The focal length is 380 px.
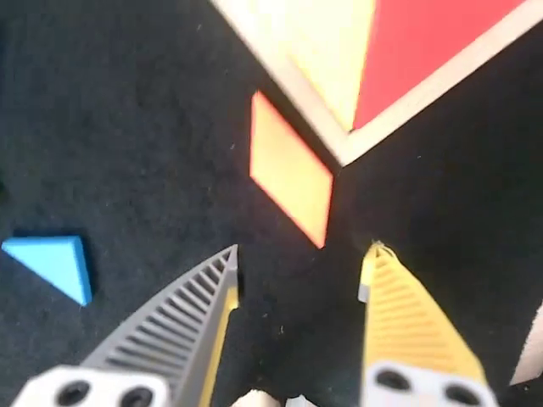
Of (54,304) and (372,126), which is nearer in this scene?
(372,126)

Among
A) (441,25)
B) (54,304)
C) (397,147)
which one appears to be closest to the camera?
(441,25)

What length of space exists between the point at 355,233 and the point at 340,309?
0.044 m

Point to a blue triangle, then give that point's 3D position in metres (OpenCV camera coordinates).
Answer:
(53,262), at (-0.096, 0.029, 0.178)

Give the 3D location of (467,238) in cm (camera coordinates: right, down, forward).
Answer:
(9.7, 1.9, 18.3)

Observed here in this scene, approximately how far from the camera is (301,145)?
16.6 centimetres

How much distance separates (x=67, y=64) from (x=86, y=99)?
0.015 meters

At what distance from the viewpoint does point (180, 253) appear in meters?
0.186

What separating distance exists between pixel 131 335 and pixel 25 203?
0.406ft

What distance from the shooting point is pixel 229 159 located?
17.0 centimetres

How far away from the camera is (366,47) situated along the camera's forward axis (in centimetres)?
15.0

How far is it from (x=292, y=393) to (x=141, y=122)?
6.57 inches

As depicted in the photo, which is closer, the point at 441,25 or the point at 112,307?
the point at 441,25

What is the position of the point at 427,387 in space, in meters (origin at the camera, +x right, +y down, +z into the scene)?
(0.030, 0.034, 0.070)

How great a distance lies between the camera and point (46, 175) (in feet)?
0.568

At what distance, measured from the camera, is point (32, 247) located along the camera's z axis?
0.578 feet

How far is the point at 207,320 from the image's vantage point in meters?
0.094

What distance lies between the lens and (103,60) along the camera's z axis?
0.512 feet
